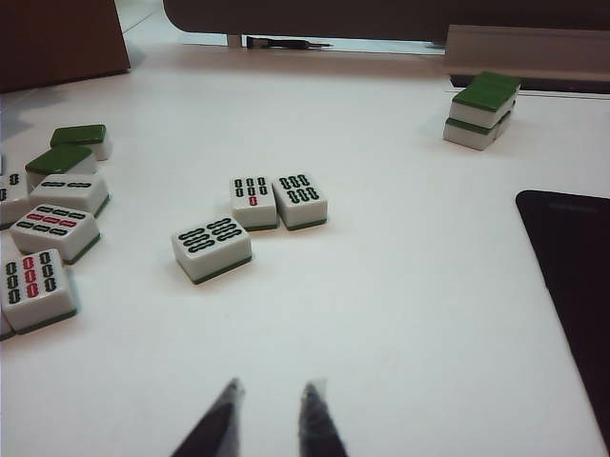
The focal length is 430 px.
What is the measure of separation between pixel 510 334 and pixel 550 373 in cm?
2.9

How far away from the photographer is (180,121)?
0.488m

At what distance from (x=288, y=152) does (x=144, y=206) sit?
14.8 centimetres

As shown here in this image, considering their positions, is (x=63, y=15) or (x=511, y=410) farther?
(x=63, y=15)

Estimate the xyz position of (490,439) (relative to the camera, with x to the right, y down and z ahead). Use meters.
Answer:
(0.083, 0.099, 0.205)

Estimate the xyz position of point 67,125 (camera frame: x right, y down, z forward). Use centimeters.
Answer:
(-27.0, -11.5, 47.8)

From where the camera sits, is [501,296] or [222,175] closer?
[501,296]

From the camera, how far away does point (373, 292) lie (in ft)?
0.916

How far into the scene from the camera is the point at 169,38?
2.458 ft

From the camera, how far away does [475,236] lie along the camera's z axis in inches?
12.85

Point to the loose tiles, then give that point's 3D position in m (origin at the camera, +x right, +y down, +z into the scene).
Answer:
(253, 214), at (-0.045, -0.011, 0.320)

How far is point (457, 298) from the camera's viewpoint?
27.6cm

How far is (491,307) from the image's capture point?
0.271 meters

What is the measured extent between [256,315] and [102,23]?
49.6 cm

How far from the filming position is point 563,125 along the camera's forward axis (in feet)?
1.604

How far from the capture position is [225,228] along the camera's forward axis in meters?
0.295

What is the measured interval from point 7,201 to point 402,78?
488 millimetres
